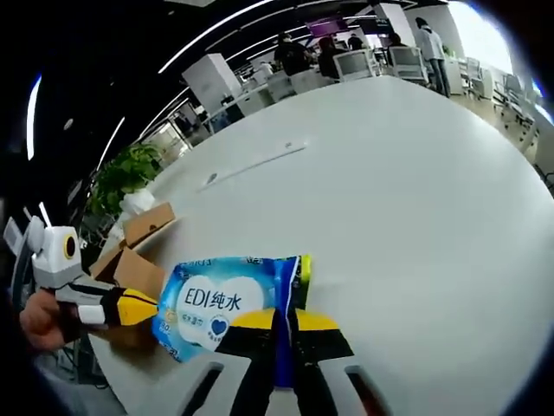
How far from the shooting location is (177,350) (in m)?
0.126

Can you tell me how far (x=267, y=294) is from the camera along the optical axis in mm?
125

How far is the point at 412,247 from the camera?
0.134 metres

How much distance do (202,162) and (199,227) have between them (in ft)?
1.290

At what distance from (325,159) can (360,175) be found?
73 mm

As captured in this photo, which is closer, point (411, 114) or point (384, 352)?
point (384, 352)

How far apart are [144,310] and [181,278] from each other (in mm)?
62

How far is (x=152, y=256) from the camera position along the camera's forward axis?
13.39 inches

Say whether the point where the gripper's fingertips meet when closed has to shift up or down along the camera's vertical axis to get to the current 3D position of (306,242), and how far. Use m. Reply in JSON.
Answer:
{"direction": "up", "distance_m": 0.036}

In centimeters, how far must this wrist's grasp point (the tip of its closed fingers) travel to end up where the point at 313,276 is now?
4.0

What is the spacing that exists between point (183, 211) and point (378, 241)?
0.412m

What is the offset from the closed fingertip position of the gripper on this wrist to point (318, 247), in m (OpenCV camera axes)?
(0.023, -0.031, 0.053)

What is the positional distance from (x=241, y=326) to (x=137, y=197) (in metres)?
0.768

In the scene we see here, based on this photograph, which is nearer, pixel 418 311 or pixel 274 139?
pixel 418 311

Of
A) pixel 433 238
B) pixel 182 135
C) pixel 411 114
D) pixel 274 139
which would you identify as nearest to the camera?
pixel 433 238

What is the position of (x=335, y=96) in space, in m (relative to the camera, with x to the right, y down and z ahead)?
(0.172, -0.430, 0.495)

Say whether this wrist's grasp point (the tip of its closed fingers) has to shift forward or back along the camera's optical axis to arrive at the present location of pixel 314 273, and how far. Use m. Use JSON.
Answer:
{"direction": "forward", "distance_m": 0.037}

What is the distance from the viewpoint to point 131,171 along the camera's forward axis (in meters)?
0.478

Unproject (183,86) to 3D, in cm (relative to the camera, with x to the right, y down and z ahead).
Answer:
(-300.6, -410.6, 370.2)

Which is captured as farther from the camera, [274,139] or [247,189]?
[274,139]

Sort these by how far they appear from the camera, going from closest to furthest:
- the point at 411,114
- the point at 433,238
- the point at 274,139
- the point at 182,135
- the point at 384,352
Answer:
1. the point at 384,352
2. the point at 433,238
3. the point at 411,114
4. the point at 274,139
5. the point at 182,135

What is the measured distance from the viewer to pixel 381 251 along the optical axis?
14.7cm

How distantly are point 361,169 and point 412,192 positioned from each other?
0.080 metres

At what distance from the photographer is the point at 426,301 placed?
0.333ft

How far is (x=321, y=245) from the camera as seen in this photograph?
0.180m

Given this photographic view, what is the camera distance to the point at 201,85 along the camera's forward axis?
3577mm

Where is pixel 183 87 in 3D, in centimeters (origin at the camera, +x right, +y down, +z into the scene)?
(-304.8, -407.6, 374.2)
